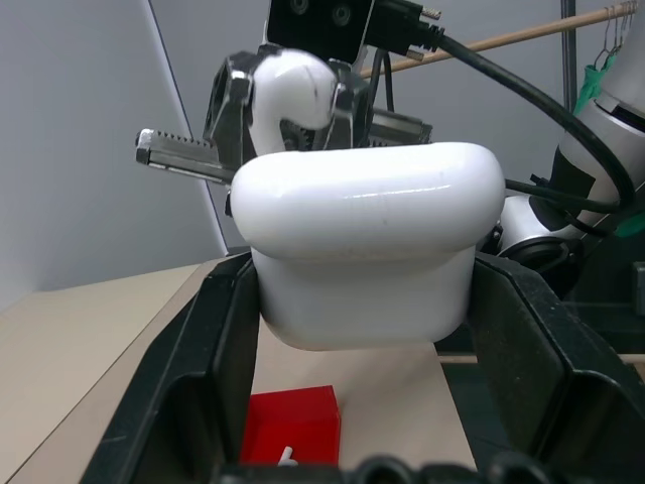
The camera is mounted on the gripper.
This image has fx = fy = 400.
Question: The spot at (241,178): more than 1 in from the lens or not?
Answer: yep

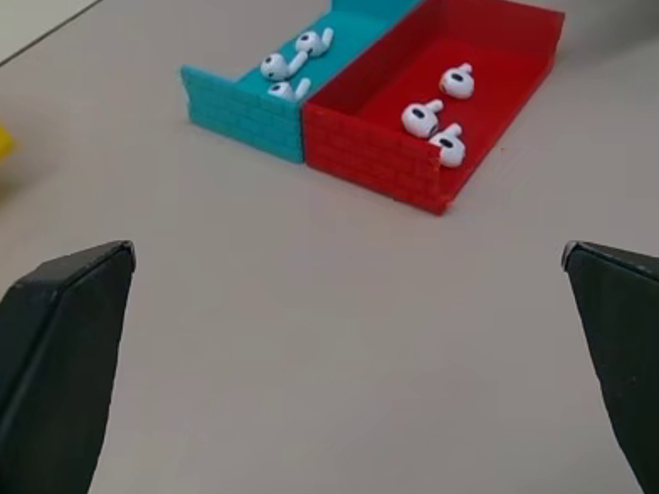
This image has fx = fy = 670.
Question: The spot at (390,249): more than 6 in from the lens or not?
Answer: yep

